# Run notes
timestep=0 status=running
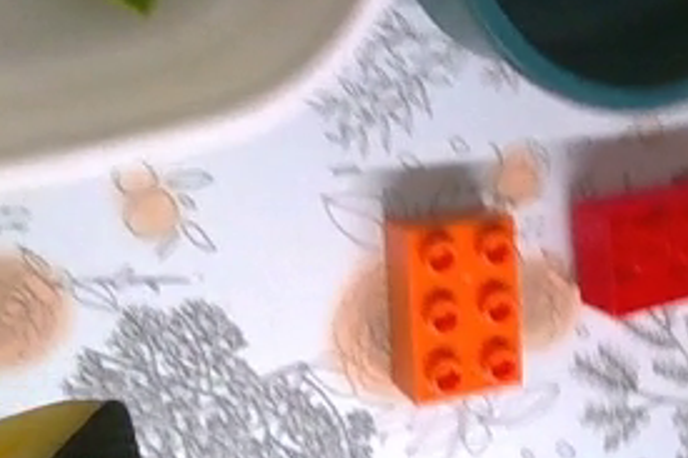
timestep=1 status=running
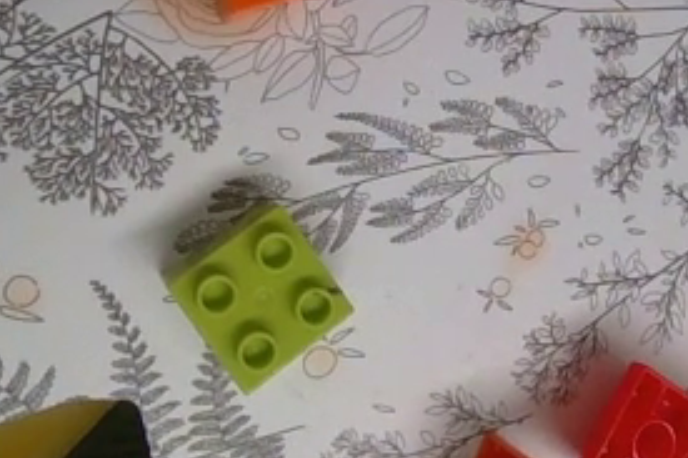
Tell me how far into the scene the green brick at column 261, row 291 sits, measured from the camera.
223 mm
